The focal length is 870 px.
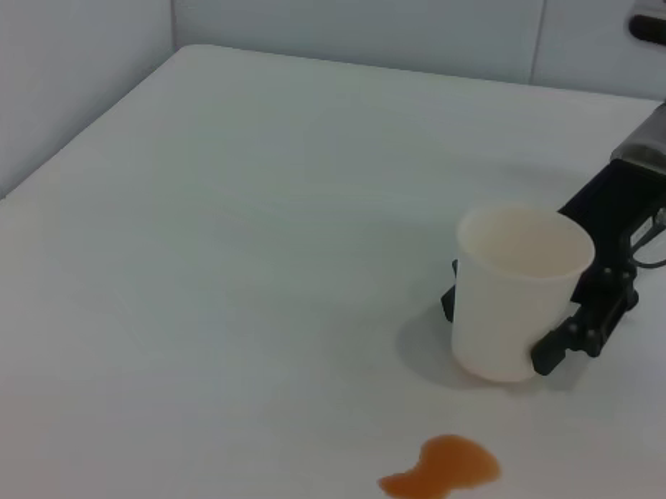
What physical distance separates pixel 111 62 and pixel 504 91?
37.6 cm

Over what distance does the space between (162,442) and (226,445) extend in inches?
1.25

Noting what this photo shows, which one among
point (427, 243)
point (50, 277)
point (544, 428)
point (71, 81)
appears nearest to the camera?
point (544, 428)

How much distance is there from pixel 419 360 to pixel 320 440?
90mm

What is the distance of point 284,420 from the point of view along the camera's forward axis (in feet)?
1.502

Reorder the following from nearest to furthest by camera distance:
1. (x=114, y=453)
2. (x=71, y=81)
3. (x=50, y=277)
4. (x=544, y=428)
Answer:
(x=114, y=453)
(x=544, y=428)
(x=50, y=277)
(x=71, y=81)

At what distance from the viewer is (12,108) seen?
61.3cm

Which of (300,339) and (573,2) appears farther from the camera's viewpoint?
(573,2)

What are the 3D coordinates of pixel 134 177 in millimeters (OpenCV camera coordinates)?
(-153, -56, 666)

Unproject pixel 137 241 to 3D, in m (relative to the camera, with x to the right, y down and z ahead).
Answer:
(-0.134, -0.005, 0.590)

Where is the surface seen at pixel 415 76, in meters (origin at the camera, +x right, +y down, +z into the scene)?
(0.082, -0.173, 0.885)

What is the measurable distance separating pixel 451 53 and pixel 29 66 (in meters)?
0.420

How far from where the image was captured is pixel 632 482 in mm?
445

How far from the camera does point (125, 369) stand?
0.480m

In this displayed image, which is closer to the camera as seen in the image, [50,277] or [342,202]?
[50,277]

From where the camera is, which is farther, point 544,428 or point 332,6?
point 332,6

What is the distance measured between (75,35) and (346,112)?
0.250 meters

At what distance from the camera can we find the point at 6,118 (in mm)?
609

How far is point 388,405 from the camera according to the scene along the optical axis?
1.558 feet

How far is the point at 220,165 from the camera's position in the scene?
2.276 feet

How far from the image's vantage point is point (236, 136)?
74.2 centimetres

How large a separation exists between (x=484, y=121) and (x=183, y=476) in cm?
49.6

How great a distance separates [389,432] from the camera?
458 millimetres
